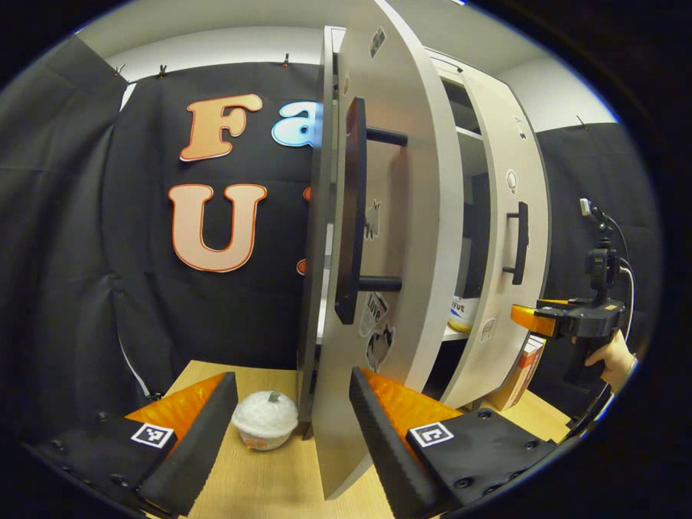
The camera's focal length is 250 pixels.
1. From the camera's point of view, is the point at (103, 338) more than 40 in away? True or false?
false
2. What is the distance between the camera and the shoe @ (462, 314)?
Depth: 17.1 in.
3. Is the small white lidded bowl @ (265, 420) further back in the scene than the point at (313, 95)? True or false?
false
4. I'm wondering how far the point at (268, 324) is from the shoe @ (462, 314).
Straight line: 22.4 in.
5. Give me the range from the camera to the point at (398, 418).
It's 3.3 in away.
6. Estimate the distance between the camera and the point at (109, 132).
It's 15.1 in away.
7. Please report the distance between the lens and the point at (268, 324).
28.3 in, roughly.
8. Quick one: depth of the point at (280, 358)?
Close to 29.5 in.
